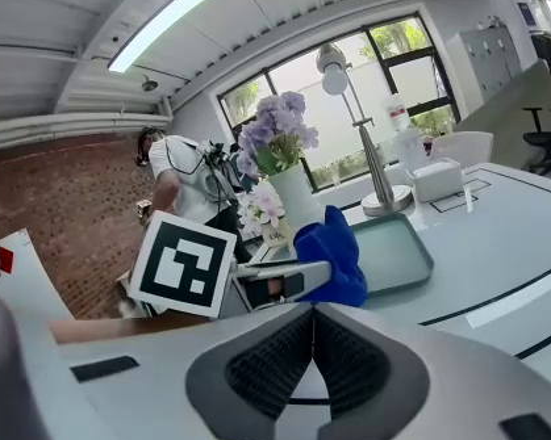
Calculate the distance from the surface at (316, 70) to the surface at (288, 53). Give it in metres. 0.50 meters.
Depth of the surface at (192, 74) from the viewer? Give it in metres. 2.65 meters.
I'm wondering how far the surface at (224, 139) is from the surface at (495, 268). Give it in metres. 3.42 meters.
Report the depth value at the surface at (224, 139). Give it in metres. 3.10 meters.
